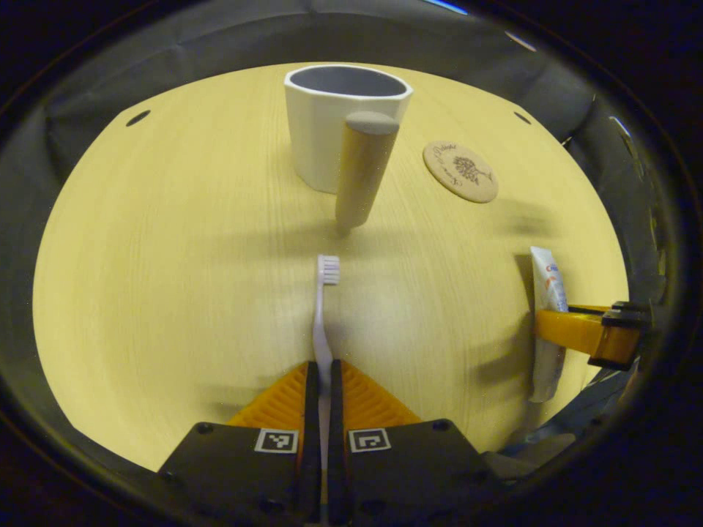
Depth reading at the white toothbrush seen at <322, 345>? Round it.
around 6 in
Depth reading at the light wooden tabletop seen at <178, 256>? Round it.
around 6 in
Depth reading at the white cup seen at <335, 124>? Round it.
around 4 in
